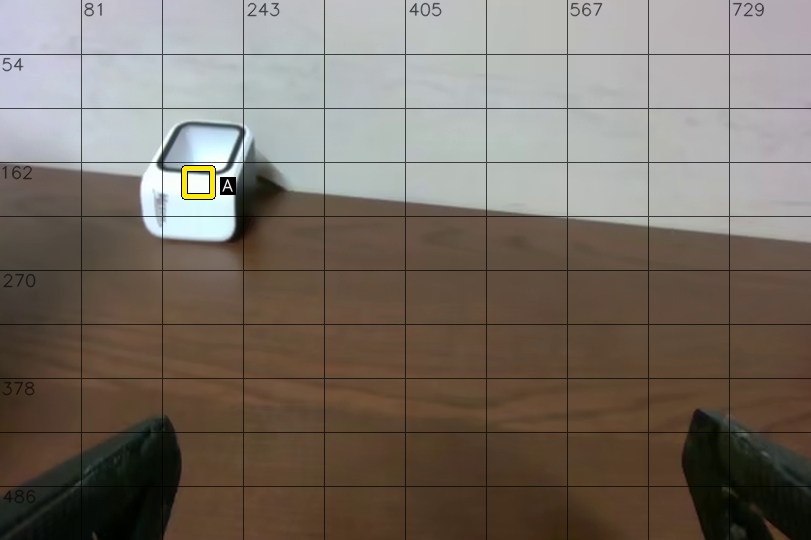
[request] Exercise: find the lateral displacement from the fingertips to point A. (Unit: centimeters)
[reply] Left: 20.7 centimeters.
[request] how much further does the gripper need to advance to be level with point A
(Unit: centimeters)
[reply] 37.5 centimeters.
